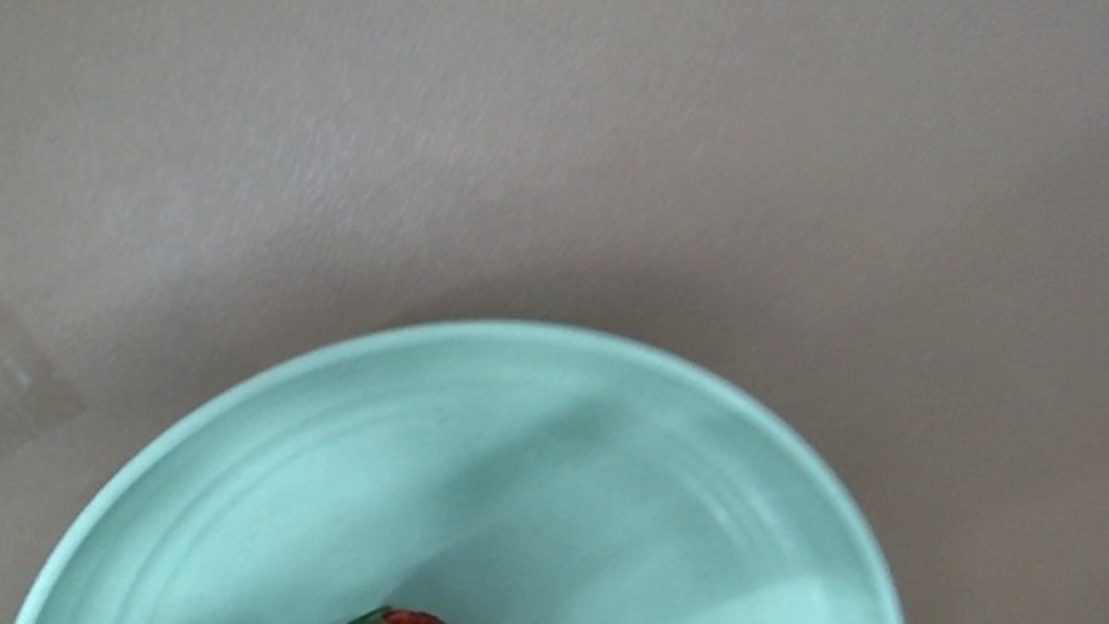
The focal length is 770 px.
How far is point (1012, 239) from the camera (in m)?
0.188
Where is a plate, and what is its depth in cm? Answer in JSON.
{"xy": [563, 491], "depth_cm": 17.3}
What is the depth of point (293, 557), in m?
0.168
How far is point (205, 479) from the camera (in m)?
0.154
